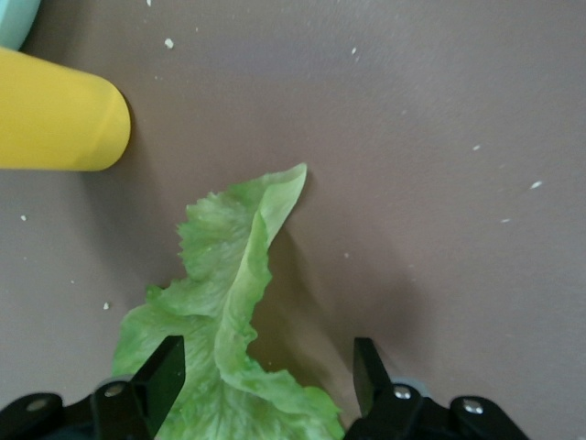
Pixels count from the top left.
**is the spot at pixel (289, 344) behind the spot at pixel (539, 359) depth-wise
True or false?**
True.

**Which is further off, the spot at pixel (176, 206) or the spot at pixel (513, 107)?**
The spot at pixel (176, 206).

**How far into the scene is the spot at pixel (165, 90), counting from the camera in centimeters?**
16.9 cm.

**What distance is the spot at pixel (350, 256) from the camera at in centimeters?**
14.9 cm.

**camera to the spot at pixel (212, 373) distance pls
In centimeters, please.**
16.3 cm.

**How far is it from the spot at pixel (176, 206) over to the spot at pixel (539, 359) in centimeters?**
16.6 cm.

